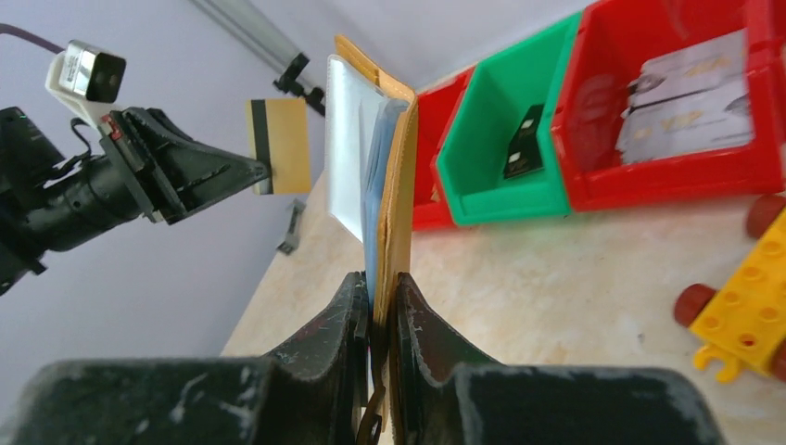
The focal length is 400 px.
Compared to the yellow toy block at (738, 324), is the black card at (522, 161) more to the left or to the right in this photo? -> left
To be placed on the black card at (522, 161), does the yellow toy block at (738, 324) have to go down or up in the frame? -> up
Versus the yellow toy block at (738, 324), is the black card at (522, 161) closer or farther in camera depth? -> farther
